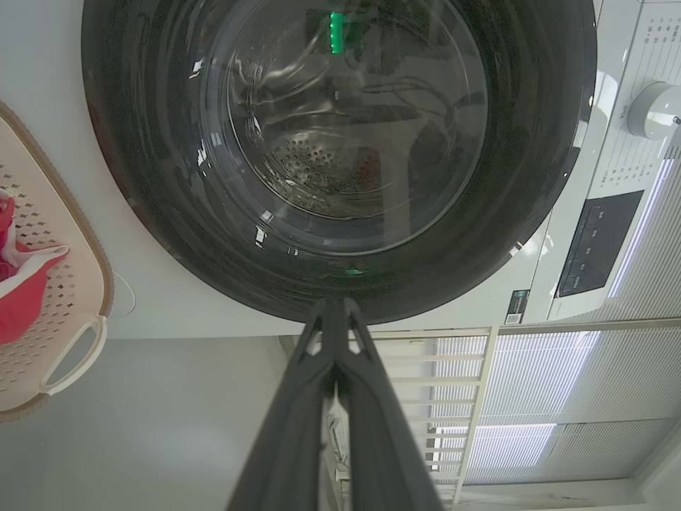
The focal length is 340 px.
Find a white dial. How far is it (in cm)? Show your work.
Position in the image: (654, 109)
Edges: (648, 139), (666, 83)
Size in the image = sqrt((666 - 648)^2 + (139 - 83)^2) = 59 px
Physical size: about 5.6 cm
Distance = focal length * physical size / size in the image = 340 * 5.6 / 59 = 32.3 cm
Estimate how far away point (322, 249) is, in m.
0.48
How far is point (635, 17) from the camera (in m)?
0.31
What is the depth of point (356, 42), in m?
0.35
